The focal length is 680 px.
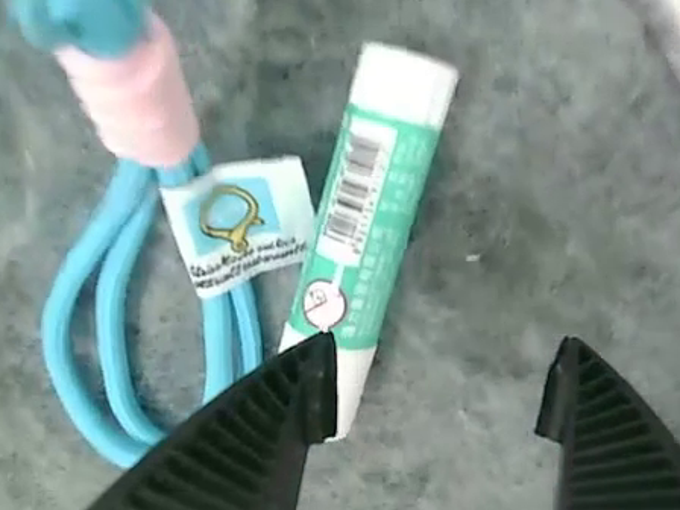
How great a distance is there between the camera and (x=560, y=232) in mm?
149

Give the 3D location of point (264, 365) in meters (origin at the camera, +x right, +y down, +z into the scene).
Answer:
(-0.013, 0.019, 0.119)

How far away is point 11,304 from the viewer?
6.45 inches

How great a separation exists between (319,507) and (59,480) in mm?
63

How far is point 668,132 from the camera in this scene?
5.62 inches

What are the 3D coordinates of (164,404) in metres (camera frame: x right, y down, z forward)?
(-0.041, 0.036, 0.167)

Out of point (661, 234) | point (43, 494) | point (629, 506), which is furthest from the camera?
point (43, 494)

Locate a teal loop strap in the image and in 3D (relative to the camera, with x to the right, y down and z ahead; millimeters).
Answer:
(111, 327), at (-51, 16, 159)

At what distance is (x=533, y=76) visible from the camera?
143 mm

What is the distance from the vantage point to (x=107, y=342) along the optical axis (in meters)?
0.160

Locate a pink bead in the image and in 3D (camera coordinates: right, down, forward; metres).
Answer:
(126, 84), at (-0.031, -0.025, 0.104)

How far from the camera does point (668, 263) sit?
0.488 feet

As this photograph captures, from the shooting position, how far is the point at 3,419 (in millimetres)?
171

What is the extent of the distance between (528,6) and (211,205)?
77mm

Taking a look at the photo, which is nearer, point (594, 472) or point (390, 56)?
point (594, 472)

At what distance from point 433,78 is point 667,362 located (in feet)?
0.281

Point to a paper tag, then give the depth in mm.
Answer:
[239, 226], 144 mm

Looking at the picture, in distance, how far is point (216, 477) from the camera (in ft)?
0.312

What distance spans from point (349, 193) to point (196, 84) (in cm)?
4.2

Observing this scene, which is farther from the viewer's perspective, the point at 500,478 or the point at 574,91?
the point at 500,478

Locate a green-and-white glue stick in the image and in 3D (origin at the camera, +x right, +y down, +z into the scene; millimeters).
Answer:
(375, 220), at (7, -7, 136)
